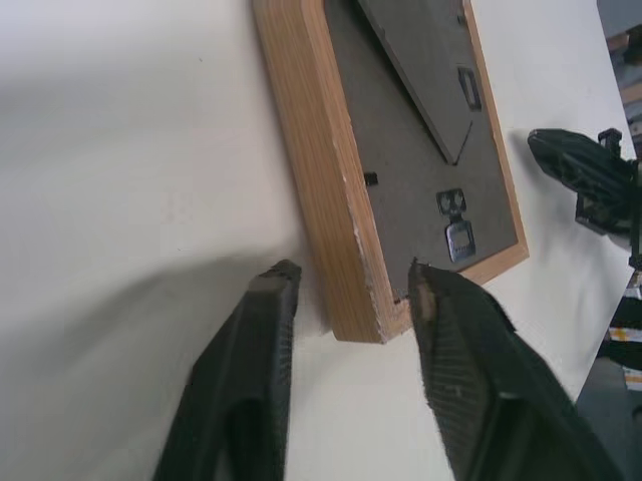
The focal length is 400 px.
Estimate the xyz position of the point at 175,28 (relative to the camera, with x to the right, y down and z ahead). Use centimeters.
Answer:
(-3.9, -5.8, 10.7)

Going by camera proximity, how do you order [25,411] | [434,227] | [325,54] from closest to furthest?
[25,411]
[325,54]
[434,227]

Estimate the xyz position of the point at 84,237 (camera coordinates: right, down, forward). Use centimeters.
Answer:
(-5.2, -0.1, 8.7)

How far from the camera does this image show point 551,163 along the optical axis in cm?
24.9

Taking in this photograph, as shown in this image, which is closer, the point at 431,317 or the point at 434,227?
the point at 431,317

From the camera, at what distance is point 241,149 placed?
117mm

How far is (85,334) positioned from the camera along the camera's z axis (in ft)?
0.279

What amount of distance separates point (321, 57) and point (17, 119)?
0.073m

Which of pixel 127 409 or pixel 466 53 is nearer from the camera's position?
pixel 127 409

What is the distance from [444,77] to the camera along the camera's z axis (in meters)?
0.159

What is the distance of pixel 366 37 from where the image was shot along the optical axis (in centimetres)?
13.0

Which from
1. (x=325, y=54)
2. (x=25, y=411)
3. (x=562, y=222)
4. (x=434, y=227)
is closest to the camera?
(x=25, y=411)

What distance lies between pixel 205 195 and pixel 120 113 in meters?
0.028

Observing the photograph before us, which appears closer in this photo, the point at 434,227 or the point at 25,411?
the point at 25,411

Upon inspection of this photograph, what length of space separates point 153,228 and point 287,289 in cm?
3.6

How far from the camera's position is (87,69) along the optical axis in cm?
9.1

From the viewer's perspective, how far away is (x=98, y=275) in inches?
3.46

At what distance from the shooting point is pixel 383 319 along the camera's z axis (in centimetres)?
11.2

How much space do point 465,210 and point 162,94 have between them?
0.123m

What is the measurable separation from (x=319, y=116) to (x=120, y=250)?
0.061m

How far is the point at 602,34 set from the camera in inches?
19.09

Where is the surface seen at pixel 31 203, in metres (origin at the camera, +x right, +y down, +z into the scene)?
(-0.060, -0.008, 0.082)

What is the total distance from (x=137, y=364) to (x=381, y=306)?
6.4 centimetres
